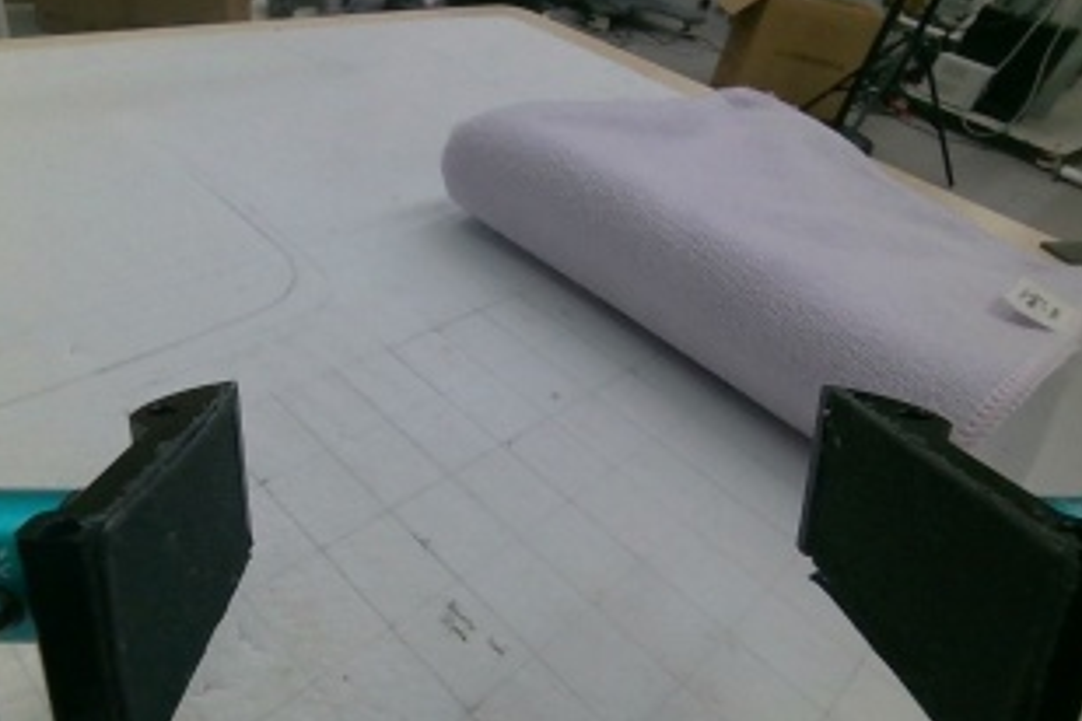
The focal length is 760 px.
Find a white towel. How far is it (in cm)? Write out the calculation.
Location: (712, 211)
Endpoints: (476, 117), (1037, 381)
Apparent size = sqrt((1037 - 476)**2 + (381 - 117)**2) = 620 px
Actual size ~ 18.4 cm
Distance = focal length * actual size / apparent size = 760 * 18.4 / 620 = 22.6 cm
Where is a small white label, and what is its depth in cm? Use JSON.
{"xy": [1038, 302], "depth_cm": 23.1}
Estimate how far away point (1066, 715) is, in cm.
6.3
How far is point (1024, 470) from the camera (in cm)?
23.5
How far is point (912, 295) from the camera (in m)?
0.224
